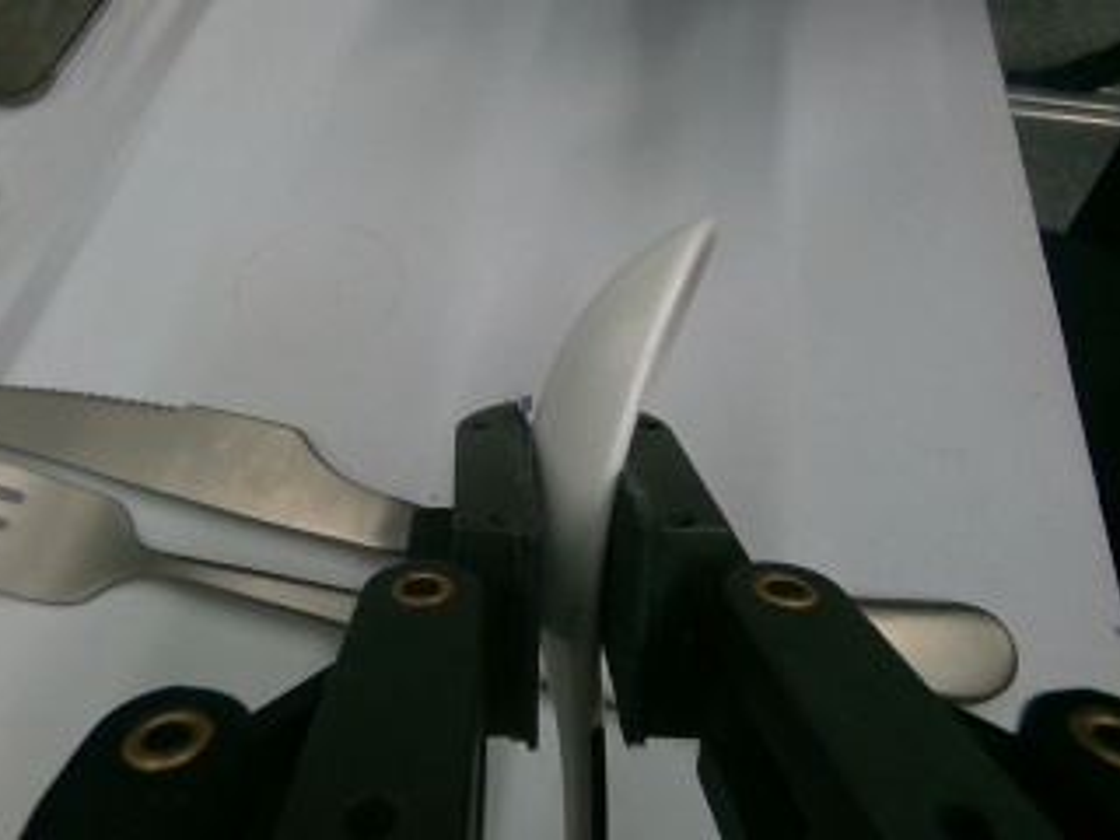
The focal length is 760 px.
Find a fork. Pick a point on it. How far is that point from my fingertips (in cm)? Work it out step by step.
Where the fingertips would meet: pixel (555, 470), depth: about 11.4 cm
Fork: pixel (40, 540), depth: about 15.0 cm
Ahead = object depth - fingertip depth = 15.0 - 11.4 = 3.6 cm
Right of the fingertips: about -9.9 cm
Down from the fingertips: about 1.6 cm
Total distance = sqrt(ahead^2 + right^2 + down^2) = sqrt(3.6^2 + (-9.9)^2 + 1.6^2) = 10.7 cm
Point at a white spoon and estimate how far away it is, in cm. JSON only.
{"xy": [617, 348], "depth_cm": 9.3}
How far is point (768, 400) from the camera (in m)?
0.162
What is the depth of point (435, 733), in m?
0.053
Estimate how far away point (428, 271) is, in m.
0.182
